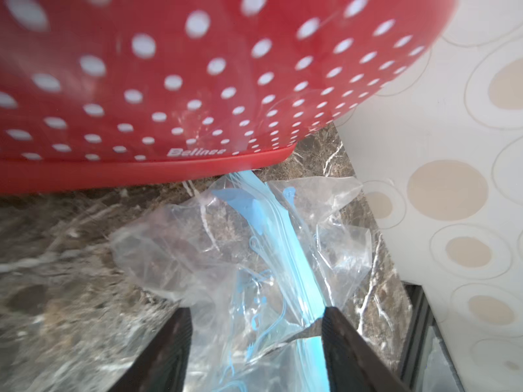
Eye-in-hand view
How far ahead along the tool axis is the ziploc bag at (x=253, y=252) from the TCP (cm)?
11.5 centimetres
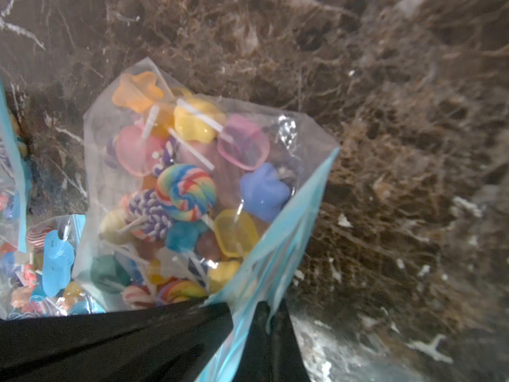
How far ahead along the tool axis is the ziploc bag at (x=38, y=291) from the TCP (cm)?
8.0 centimetres
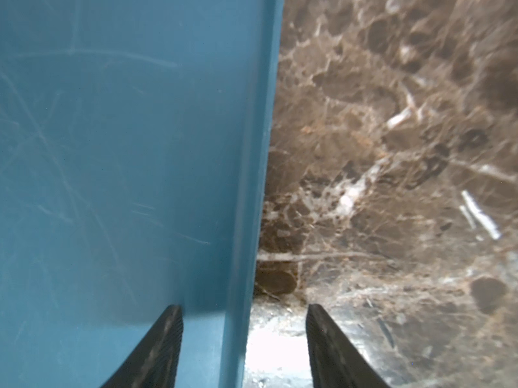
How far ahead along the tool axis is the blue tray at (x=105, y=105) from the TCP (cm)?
3.6 centimetres
